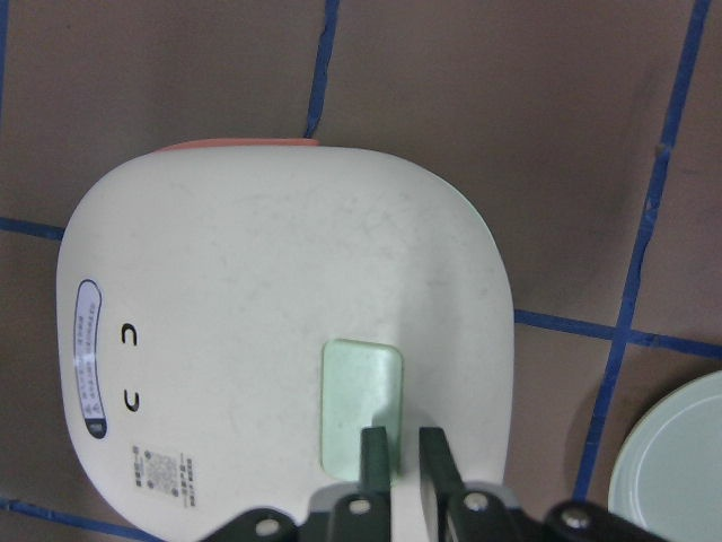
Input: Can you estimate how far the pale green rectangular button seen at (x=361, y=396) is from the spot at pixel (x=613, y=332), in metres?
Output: ~0.257 m.
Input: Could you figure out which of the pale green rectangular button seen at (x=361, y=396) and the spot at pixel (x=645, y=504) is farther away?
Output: The spot at pixel (x=645, y=504).
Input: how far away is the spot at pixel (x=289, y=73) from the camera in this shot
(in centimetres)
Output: ~37.4 cm.
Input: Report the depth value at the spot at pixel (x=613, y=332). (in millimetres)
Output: ~379 mm.
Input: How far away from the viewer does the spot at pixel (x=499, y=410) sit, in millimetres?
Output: ~208 mm.
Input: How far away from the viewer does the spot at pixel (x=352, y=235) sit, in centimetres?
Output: ~19.4 cm.
